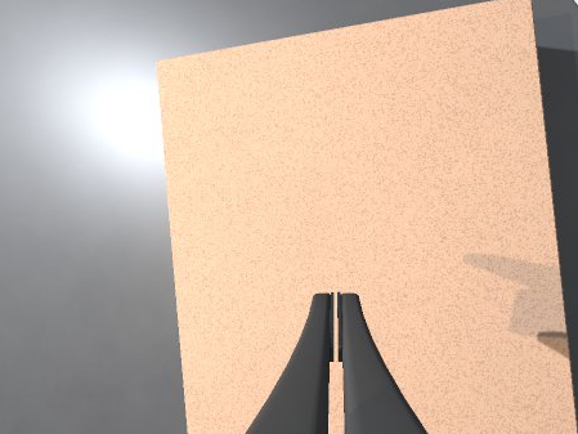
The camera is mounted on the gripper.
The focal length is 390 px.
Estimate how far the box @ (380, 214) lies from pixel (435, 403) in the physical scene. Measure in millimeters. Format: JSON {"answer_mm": 95}
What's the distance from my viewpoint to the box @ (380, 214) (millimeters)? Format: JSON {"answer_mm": 188}
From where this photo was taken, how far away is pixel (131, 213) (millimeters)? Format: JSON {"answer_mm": 293}
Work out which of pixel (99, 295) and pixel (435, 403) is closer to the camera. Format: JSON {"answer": "pixel (435, 403)"}
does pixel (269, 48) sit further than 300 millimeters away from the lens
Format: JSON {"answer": false}
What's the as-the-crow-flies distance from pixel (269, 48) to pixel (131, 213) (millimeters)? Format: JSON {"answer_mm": 160}
